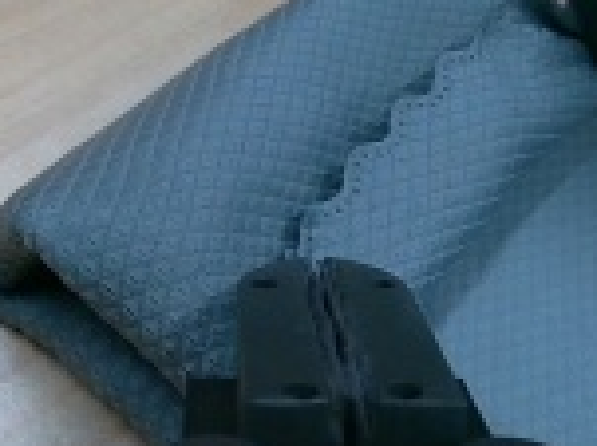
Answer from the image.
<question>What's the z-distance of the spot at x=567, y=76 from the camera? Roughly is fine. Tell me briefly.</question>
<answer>Measured from the camera, the spot at x=567, y=76 is 6 inches away.</answer>
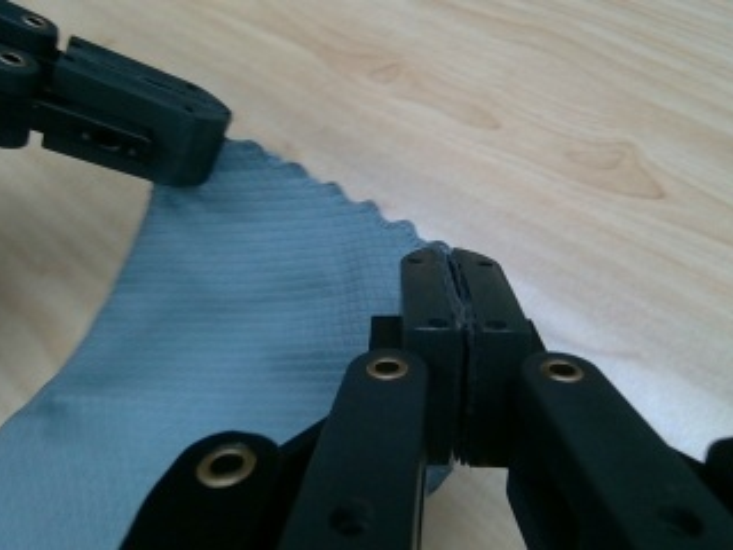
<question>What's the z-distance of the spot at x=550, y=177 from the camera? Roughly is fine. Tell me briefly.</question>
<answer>Measured from the camera, the spot at x=550, y=177 is 7 inches away.</answer>
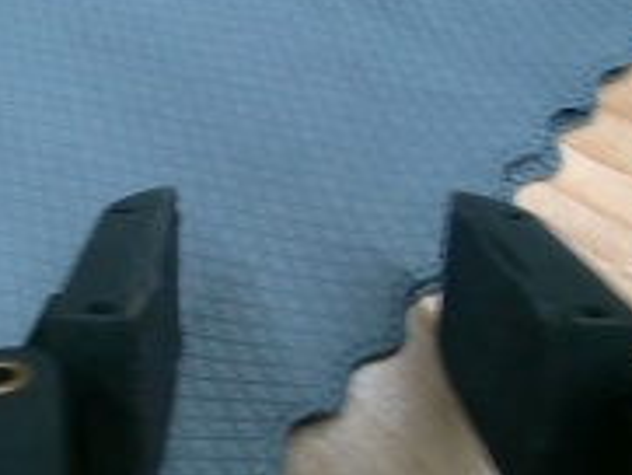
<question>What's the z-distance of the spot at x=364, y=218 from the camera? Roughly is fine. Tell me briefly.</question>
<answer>Measured from the camera, the spot at x=364, y=218 is 5 inches away.</answer>
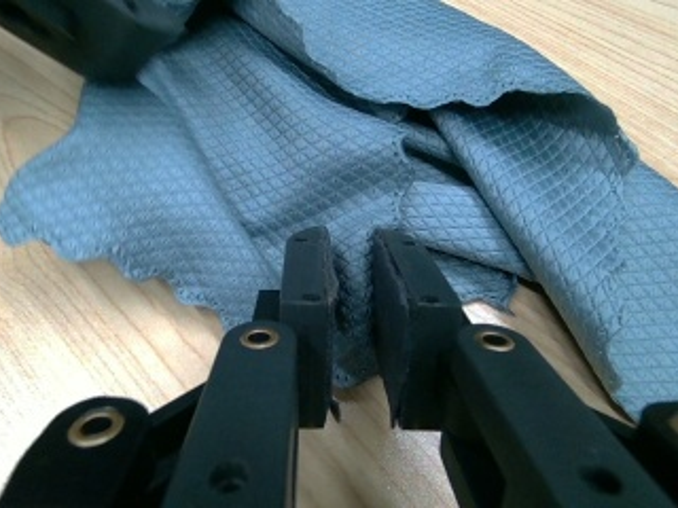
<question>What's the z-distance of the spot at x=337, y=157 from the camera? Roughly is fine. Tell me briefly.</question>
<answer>Measured from the camera, the spot at x=337, y=157 is 4 inches away.</answer>
